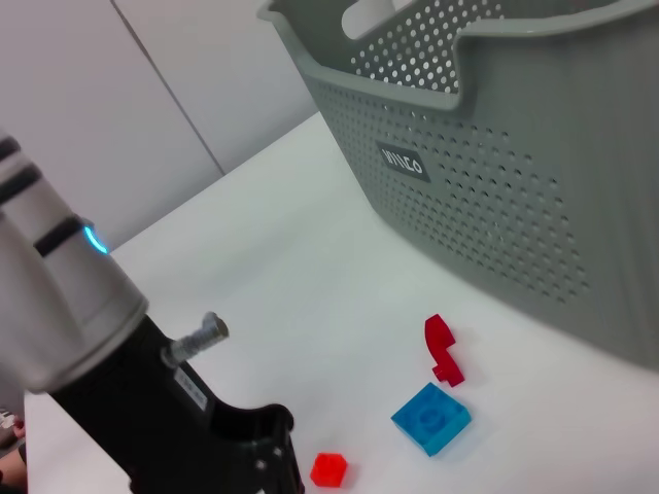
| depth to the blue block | 14 inches. |
